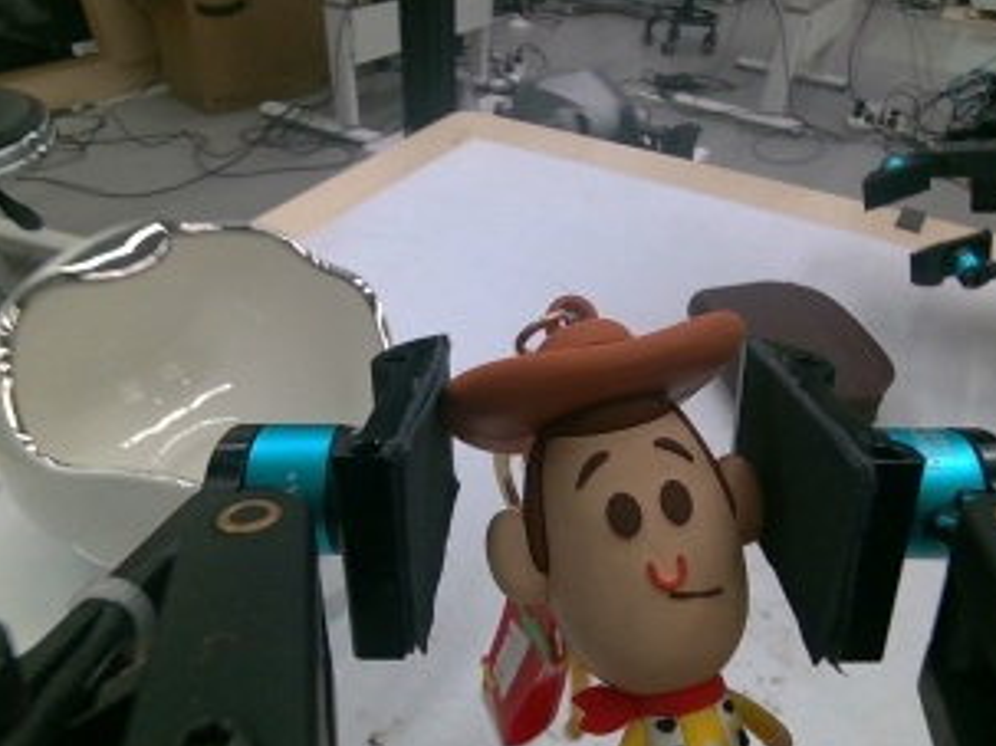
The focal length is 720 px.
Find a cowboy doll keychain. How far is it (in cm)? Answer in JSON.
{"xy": [632, 524], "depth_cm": 8.3}
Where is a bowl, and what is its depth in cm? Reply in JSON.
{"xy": [185, 330], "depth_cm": 29.0}
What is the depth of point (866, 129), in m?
2.583
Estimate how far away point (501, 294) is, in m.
0.451
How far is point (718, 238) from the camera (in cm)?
53.3
